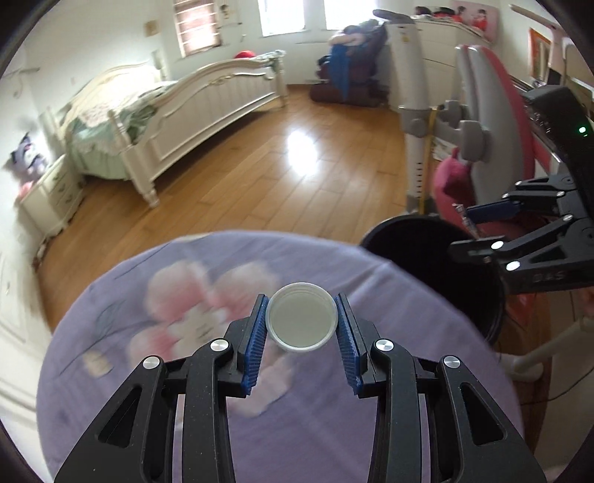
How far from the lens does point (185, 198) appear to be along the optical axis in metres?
1.22

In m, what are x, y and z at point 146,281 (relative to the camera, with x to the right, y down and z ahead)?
(-0.153, 0.032, 0.194)

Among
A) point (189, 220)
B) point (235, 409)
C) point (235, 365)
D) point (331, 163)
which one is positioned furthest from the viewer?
point (331, 163)

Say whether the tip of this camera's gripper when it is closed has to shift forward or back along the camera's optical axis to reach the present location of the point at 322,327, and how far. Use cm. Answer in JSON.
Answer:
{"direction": "back", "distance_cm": 3.3}

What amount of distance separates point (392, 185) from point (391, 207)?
189 millimetres

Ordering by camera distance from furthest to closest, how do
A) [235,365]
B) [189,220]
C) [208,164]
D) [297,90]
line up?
[297,90] → [208,164] → [189,220] → [235,365]

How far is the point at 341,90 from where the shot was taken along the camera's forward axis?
1.97 m

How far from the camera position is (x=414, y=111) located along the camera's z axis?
421 mm

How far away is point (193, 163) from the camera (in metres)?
1.51

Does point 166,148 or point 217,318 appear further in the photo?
point 166,148

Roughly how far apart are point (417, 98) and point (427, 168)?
193 millimetres

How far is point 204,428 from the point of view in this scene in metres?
0.04

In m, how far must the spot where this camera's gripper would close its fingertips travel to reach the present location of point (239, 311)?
0.06

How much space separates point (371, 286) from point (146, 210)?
1485 millimetres

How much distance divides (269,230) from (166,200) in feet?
2.58

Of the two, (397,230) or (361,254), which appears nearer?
(361,254)

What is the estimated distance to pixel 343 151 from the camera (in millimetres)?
1396

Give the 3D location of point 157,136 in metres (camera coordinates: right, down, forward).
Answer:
(-0.854, -0.687, 1.080)

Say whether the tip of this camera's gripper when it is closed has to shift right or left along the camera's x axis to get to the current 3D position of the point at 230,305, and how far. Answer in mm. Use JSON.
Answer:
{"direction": "left", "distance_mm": 54}

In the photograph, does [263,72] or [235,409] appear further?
[263,72]

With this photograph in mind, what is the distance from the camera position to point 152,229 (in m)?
1.09

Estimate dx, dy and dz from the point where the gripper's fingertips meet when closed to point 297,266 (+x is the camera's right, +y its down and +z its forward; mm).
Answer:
(0, -20, 59)

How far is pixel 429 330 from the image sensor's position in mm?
143

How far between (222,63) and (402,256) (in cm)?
181.8

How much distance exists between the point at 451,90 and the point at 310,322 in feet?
7.41

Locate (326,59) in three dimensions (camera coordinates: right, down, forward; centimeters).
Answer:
(30.4, -206.0, 185.7)

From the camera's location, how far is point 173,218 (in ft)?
3.67
